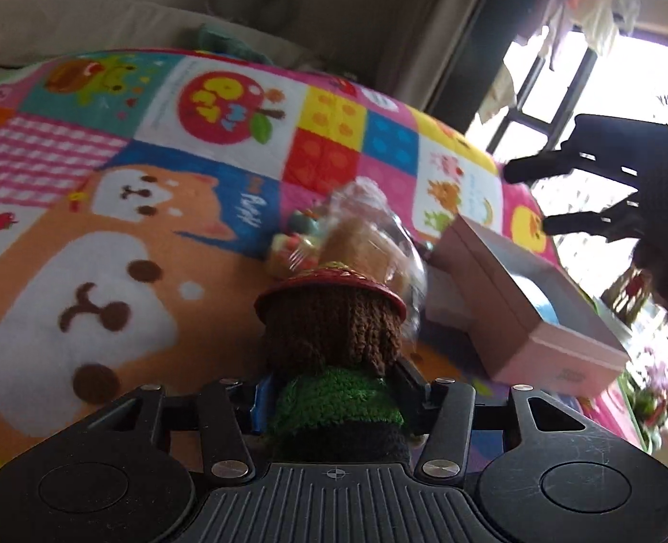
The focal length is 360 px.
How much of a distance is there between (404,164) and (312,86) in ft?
0.60

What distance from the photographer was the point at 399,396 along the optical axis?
0.12 metres

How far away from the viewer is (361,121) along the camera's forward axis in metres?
0.51

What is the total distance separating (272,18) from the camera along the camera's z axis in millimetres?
985

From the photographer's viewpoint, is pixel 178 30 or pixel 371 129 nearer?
pixel 371 129

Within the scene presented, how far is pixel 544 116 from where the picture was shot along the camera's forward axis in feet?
8.09

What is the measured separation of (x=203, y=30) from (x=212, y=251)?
0.94 meters

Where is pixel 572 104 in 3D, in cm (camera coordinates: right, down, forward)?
(189.3, -134.2, 214.9)

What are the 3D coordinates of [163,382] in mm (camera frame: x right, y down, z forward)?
(-78, 50, 146)

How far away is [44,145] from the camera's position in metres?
0.28

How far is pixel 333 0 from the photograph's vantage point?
1.05 meters

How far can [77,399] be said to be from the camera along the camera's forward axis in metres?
0.12

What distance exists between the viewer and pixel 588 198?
2092 mm

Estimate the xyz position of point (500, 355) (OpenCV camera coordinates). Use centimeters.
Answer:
(13.8, 6.9, 26.9)

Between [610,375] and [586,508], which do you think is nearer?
[586,508]

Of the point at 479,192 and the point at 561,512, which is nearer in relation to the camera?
the point at 561,512

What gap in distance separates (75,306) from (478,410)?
0.617 ft

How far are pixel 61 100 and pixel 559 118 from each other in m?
3.06

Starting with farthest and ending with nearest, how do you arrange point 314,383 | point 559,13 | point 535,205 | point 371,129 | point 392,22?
point 559,13, point 392,22, point 535,205, point 371,129, point 314,383

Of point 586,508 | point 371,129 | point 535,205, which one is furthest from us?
point 535,205

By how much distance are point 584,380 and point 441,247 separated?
215 millimetres

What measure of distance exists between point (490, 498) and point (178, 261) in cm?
22.0

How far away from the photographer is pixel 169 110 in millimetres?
387
